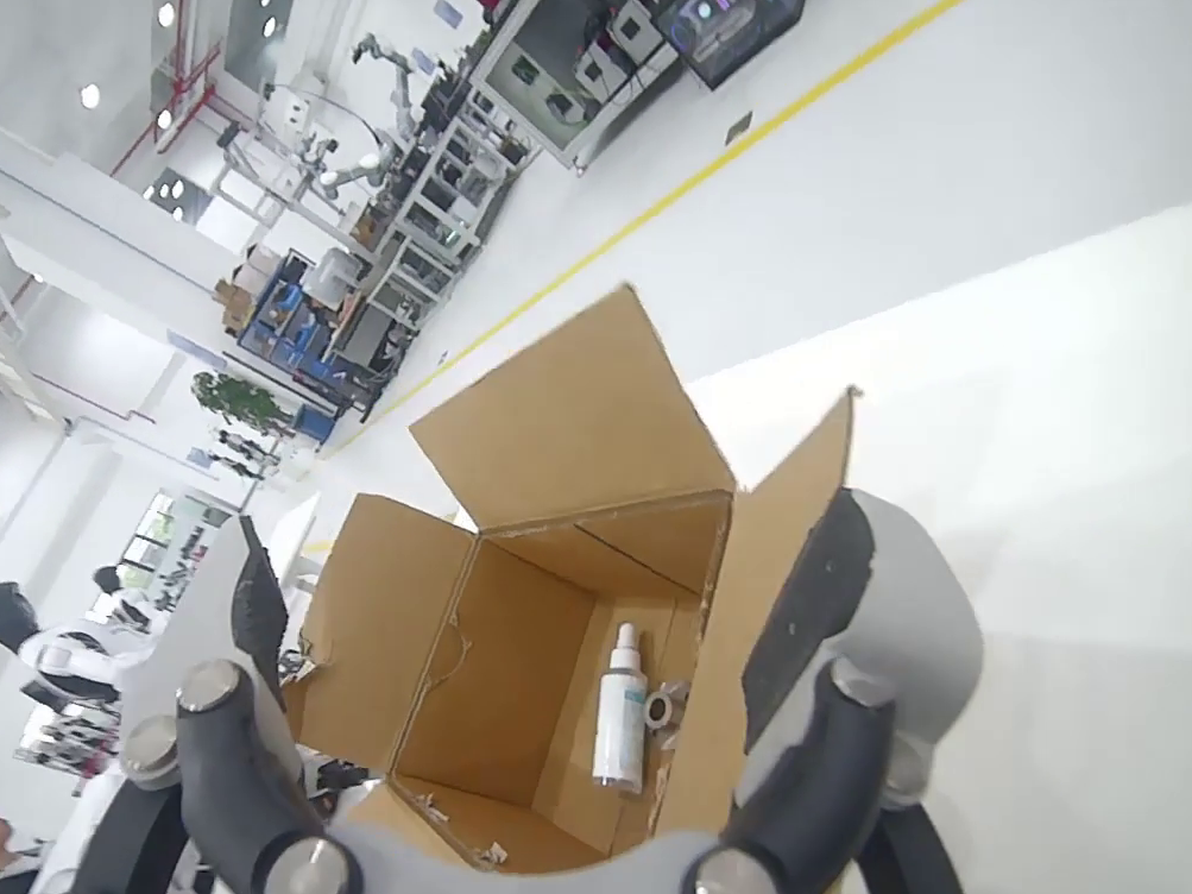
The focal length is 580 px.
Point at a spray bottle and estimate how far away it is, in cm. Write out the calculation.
Location: (619, 713)
Endpoints: (617, 790), (625, 622)
Span in the image = sqrt((625 - 617)**2 + (790 - 622)**2) = 168 px
True span ~ 13.9 cm
Distance from the camera = focal length * true span / span in the image = 580 * 13.9 / 168 = 48.0 cm
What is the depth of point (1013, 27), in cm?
124.3
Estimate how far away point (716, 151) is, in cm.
221.8
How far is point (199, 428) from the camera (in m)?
7.66
